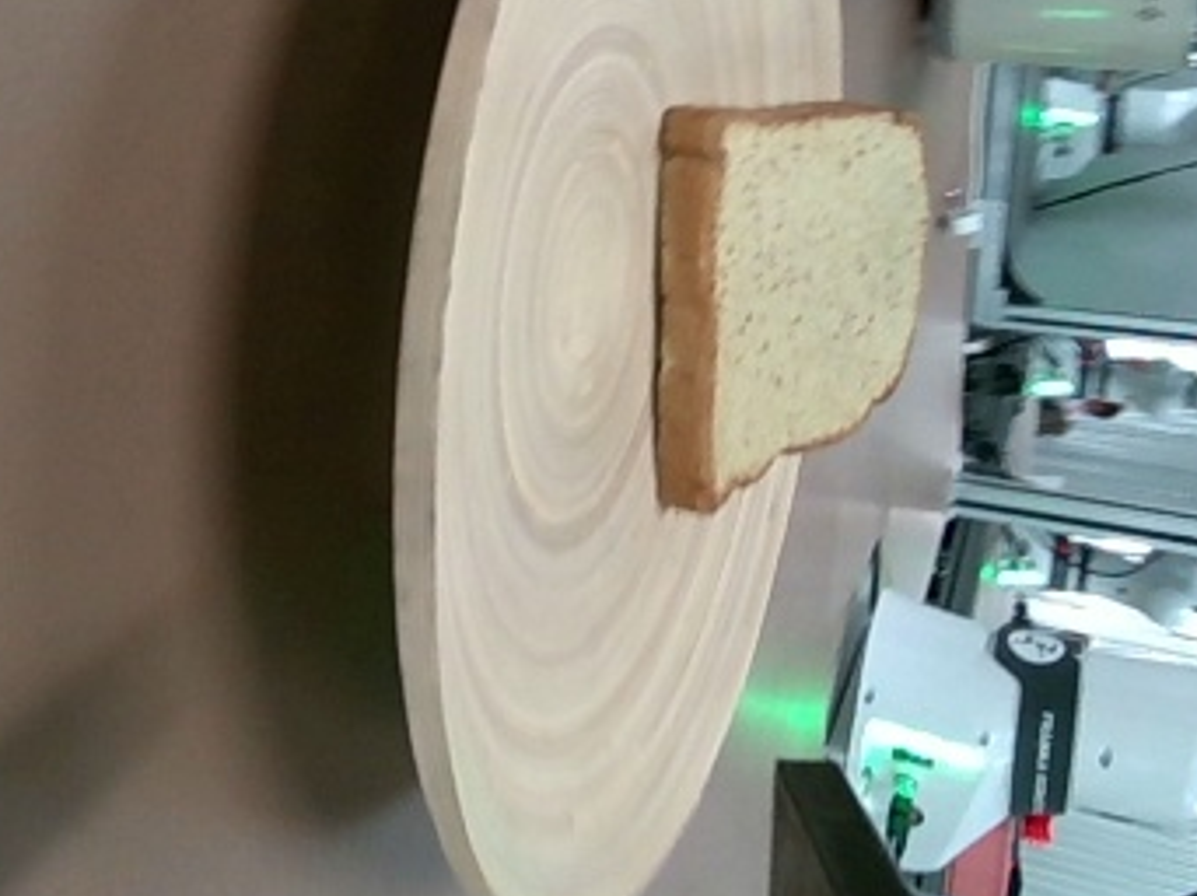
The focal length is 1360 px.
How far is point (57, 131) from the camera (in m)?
0.180
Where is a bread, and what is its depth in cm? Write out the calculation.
Pixel: (796, 211)
Endpoints: (790, 451), (795, 108)
Size in pixels = sqrt((795 - 790)^2 + (451 - 108)^2) = 343 px
Actual size ≈ 10.5 cm
Depth = focal length * actual size / size in pixels = 1360 * 10.5 / 343 = 41.6 cm
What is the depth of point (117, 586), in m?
0.201
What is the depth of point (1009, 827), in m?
0.903
